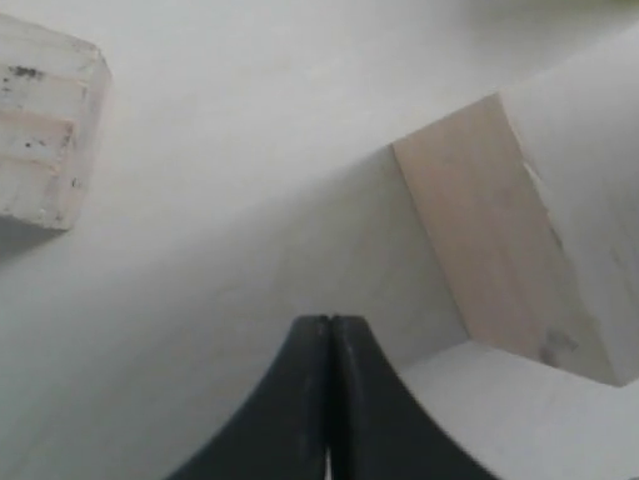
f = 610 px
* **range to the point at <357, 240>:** 22.3 centimetres
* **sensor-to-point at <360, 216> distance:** 22.4 centimetres
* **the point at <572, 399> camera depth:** 24.2 centimetres
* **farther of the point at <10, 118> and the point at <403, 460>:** the point at <10, 118>
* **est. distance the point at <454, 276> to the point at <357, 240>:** 3.7 centimetres
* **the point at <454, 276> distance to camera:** 21.9 centimetres
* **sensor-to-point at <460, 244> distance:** 20.0 centimetres
